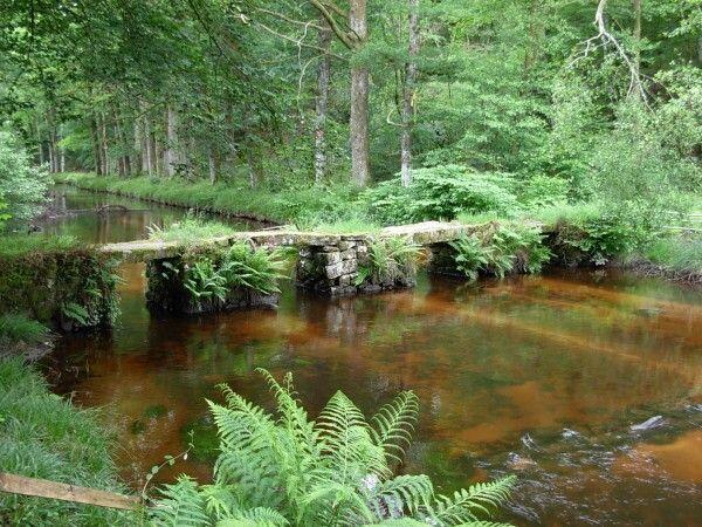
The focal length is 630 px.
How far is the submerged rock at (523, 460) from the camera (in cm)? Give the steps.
Opposite edges: (506, 459), (537, 466)
Physical span ≈ 26.7 cm
Apparent span = √((537 - 506)² + (466 - 459)²) = 32 px
Depth = focal length × physical span / apparent span = 630 × 26.7 / 32 = 525.7 cm
